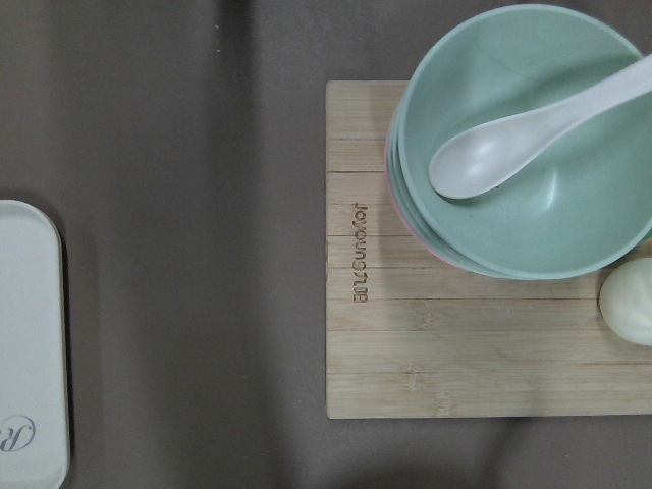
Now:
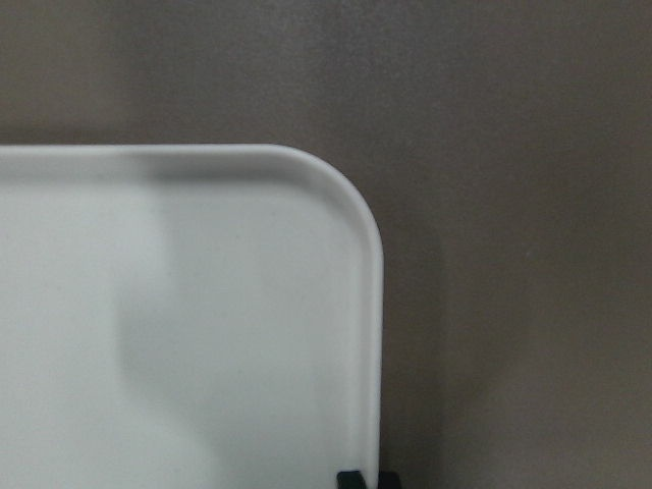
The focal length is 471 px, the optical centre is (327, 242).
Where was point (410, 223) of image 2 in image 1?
[92, 234]
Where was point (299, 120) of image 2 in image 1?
[46, 188]
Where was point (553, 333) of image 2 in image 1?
[153, 286]
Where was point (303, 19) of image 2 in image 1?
[50, 146]
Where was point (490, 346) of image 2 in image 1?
[126, 290]
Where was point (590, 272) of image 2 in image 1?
[169, 260]
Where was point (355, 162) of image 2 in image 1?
[70, 207]
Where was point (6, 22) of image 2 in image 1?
out of view
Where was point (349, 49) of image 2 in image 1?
[69, 159]
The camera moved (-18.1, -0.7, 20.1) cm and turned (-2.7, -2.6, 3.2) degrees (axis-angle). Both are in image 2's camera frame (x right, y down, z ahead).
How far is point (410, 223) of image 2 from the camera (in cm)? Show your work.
Same point in image 1: (92, 234)
Lens distortion: small
With the camera's turn undone = (92, 234) rotated by (2.7, 2.6, -3.2) degrees = (117, 224)
Parallax in x = 117 - 410 = -293 px
Pixels from centre = 117 - 327 = -210 px
Depth = (focal length * move right - pixels from centre * move ahead) / parallax = (471 * (-18.1) - (-210) * 20.1) / (-293) = (-8525.1 - (-4221)) / (-293) = -4304.1 / (-293) = 14.7 cm
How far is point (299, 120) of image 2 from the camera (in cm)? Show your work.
Same point in image 1: (46, 188)
Lens distortion: small
With the camera's turn undone = (46, 188) rotated by (2.7, 2.6, -3.2) degrees = (70, 182)
Parallax in x = 70 - 299 = -229 px
Pixels from centre = 70 - 327 = -257 px
Depth = (focal length * move right - pixels from centre * move ahead) / parallax = (471 * (-18.1) - (-257) * 20.1) / (-229) = (-8525.1 - (-5165.7)) / (-229) = -3359.4 / (-229) = 14.7 cm
